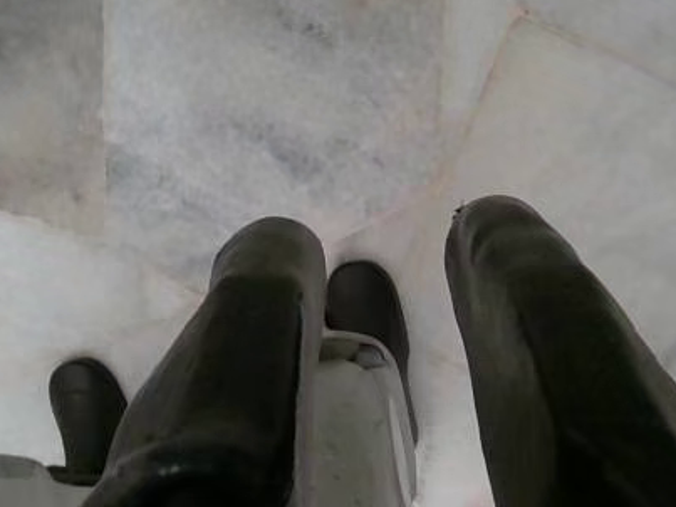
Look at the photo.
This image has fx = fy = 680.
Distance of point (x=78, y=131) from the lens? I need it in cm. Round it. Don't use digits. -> Sixty-five centimetres
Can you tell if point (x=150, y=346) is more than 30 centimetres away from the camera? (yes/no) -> Yes
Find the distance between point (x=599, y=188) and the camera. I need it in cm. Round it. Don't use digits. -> Sixty centimetres
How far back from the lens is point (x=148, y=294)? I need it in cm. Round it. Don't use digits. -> Sixty-five centimetres
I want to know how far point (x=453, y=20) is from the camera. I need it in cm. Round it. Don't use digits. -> Sixty centimetres
